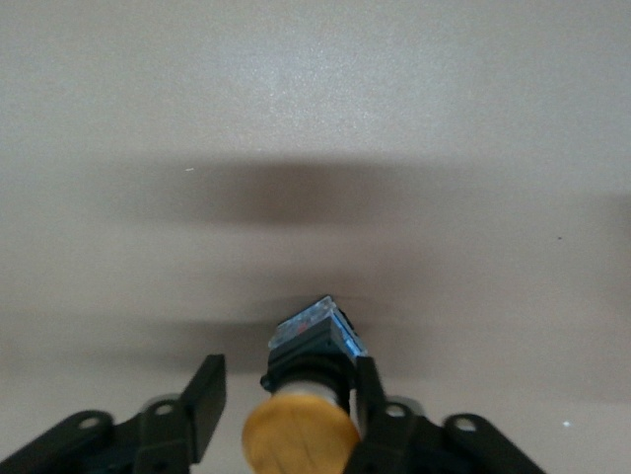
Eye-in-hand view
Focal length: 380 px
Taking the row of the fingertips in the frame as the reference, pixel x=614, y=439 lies below it.
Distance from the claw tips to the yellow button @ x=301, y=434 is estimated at 2 in.
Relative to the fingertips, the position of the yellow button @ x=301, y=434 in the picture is lower.
